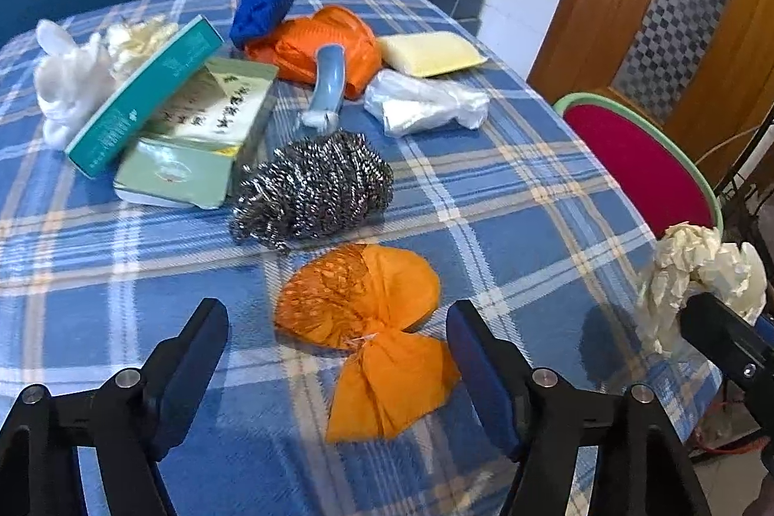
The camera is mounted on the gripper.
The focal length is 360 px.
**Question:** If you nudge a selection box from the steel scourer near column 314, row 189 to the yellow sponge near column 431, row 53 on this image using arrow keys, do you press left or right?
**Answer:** Right.

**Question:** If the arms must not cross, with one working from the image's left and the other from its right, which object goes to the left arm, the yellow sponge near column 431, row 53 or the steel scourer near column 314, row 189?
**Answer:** The steel scourer.

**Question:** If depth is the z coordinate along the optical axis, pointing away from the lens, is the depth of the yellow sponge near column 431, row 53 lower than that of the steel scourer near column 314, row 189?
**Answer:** No.

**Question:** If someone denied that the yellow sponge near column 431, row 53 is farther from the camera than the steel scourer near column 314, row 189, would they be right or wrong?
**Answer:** Wrong.

